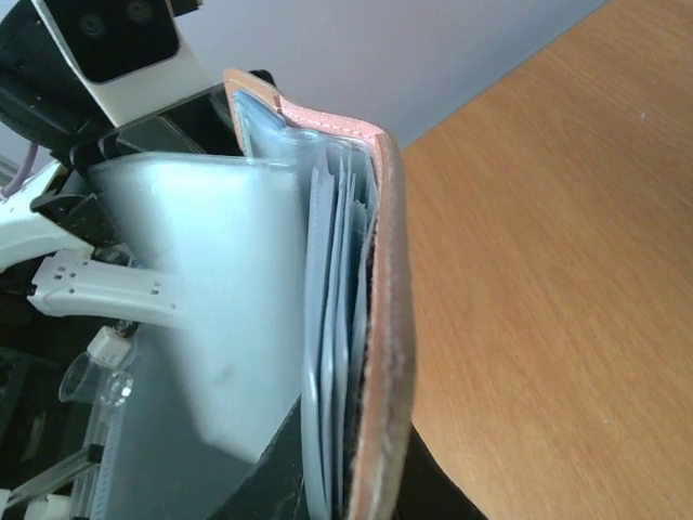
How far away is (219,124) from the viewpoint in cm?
19.2

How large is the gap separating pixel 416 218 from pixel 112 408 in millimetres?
675

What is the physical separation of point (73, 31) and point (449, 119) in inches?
21.71

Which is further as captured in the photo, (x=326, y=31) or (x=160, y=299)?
(x=326, y=31)

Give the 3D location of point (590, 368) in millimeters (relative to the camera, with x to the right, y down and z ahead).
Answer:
(208, 94, 355)

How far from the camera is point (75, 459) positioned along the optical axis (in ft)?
2.49

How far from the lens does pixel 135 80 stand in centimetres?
17.7

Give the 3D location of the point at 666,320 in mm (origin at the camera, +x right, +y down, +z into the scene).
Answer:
(260, 51, 339)

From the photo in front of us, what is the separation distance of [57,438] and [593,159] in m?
3.44

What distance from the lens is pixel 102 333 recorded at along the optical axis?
85.3cm

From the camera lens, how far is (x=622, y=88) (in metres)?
0.47

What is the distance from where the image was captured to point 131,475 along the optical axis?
667mm

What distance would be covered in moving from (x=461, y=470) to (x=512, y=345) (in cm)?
12.4

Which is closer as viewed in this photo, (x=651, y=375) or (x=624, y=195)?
(x=651, y=375)

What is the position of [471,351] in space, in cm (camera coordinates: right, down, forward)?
(12.9, 9.5, 42.8)

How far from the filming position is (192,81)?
0.630 ft

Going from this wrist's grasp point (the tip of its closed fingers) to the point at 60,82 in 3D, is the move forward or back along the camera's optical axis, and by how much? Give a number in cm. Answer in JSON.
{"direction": "forward", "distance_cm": 12.9}

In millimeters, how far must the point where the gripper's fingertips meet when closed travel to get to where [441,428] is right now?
352

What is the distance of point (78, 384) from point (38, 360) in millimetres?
3152

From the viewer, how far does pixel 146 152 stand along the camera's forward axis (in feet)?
0.55

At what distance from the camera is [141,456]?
2.214 feet

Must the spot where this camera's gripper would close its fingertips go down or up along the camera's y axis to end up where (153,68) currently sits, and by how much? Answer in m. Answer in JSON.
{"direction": "up", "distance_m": 0.113}

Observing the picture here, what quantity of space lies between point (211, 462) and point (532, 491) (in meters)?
0.41

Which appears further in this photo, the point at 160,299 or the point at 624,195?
the point at 160,299

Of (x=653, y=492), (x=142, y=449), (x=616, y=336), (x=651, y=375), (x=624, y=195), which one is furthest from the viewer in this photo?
(x=142, y=449)

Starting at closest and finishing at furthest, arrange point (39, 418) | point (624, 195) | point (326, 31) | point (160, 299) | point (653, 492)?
point (653, 492) < point (624, 195) < point (160, 299) < point (326, 31) < point (39, 418)

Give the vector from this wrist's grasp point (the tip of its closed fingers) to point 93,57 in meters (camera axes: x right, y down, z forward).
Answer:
(-0.096, -0.110, 0.066)
